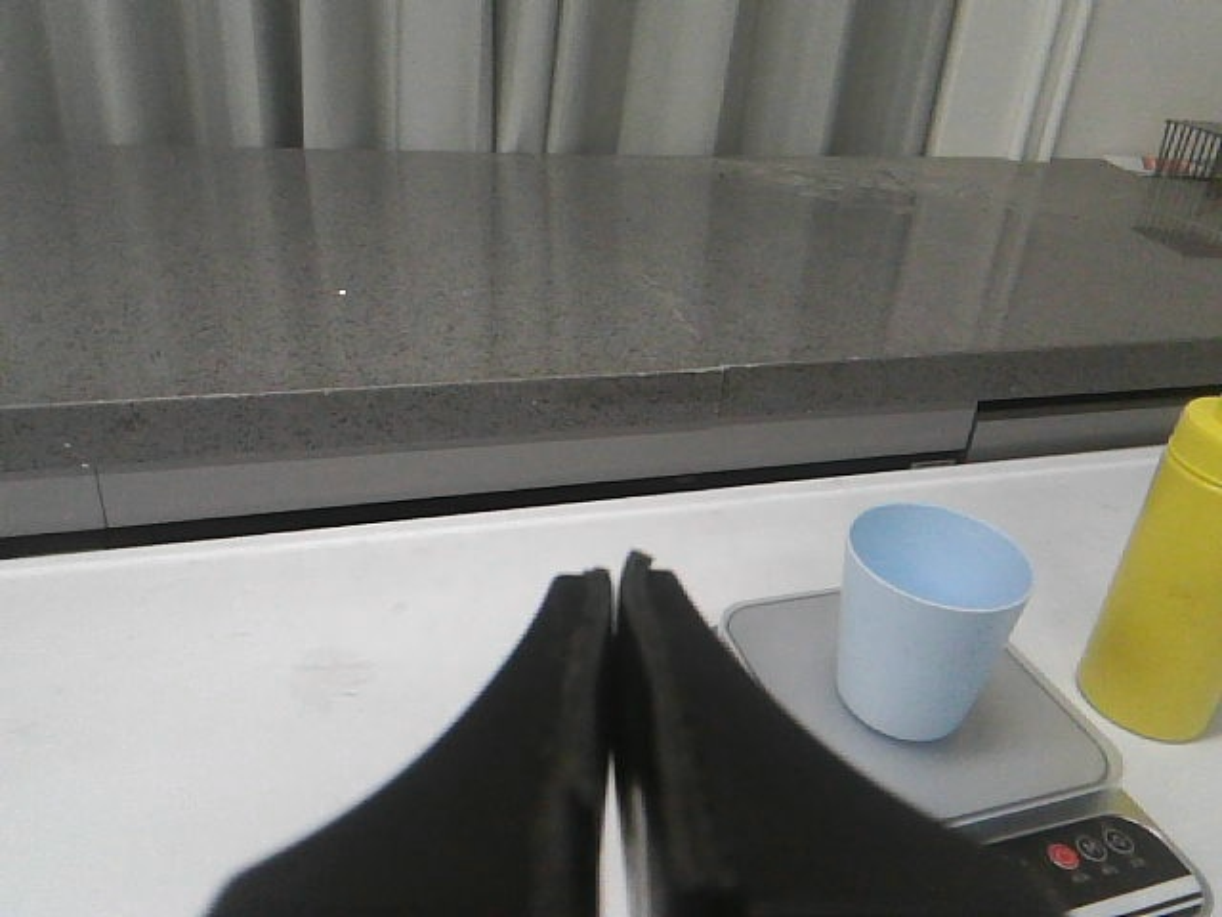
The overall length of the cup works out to 0.099 m.
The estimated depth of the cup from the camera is 0.364 m.
